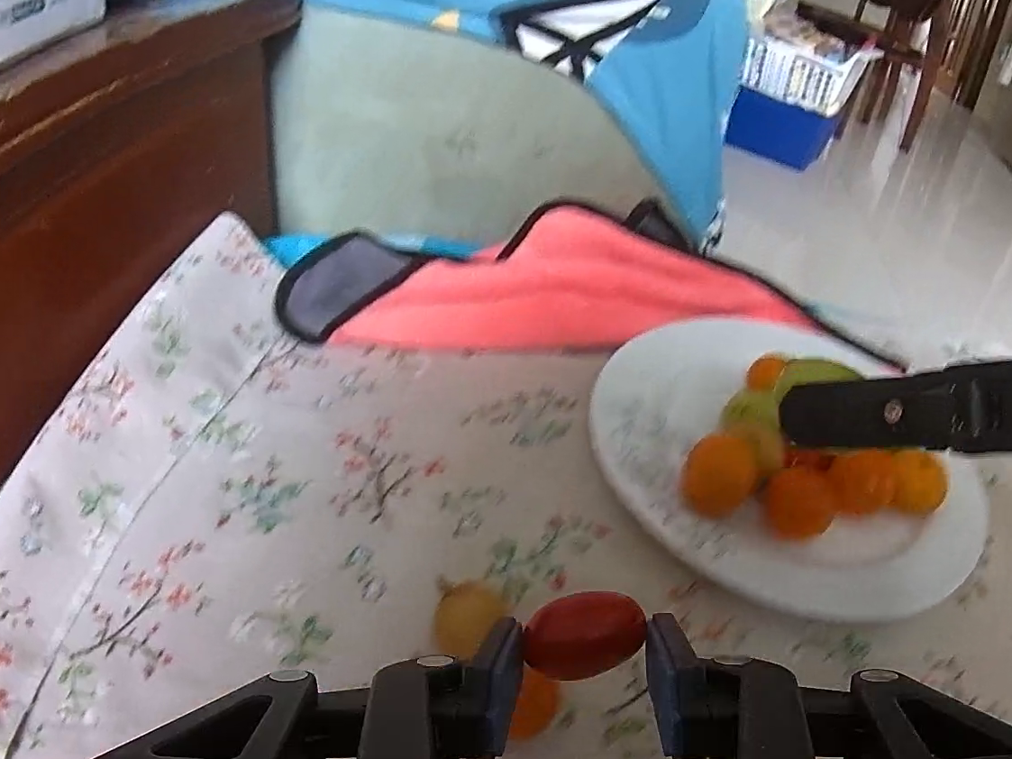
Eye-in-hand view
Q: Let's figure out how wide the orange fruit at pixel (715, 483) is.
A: roughly 31 mm
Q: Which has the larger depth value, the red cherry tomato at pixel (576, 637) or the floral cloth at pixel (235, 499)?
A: the floral cloth
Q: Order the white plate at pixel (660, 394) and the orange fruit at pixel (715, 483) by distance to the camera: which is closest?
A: the orange fruit
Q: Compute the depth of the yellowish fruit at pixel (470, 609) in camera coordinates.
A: roughly 218 mm
